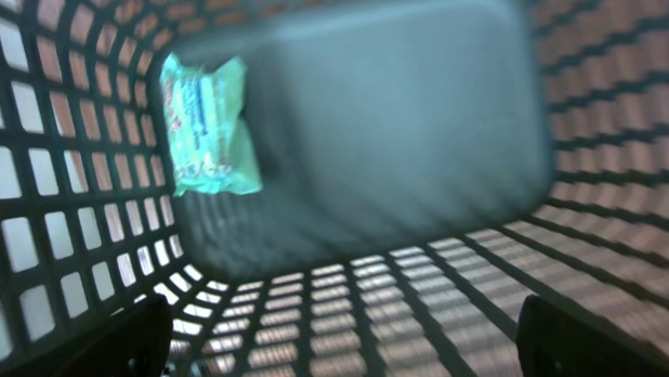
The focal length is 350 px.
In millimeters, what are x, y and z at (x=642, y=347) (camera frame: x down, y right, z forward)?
(67, 130, 144)

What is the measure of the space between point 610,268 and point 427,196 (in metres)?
0.156

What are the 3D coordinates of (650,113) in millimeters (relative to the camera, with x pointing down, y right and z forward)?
(-52, 216, 236)

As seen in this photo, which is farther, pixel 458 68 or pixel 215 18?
pixel 458 68

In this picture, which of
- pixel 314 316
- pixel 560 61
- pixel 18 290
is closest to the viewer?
pixel 18 290

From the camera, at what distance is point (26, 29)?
0.200 meters

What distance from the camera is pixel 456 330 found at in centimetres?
18.7

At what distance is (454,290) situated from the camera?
230mm

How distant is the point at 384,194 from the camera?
0.337m

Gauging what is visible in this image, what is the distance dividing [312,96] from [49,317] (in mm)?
249

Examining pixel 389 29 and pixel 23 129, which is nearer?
pixel 23 129

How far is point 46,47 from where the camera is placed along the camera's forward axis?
0.211 meters

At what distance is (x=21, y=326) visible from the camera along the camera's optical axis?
0.164 metres

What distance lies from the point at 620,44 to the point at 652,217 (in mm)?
123

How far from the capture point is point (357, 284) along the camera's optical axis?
0.271 m

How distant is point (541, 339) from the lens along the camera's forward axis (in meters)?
0.081

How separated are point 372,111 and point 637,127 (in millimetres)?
203

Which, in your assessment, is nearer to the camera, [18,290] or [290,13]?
[18,290]

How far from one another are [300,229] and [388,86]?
0.522 ft

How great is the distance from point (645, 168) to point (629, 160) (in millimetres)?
13

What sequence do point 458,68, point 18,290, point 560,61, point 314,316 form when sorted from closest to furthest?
point 18,290 → point 314,316 → point 560,61 → point 458,68

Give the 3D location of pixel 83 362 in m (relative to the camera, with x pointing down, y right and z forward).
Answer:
(0.032, -0.046, 0.064)

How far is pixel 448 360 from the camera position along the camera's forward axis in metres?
0.168
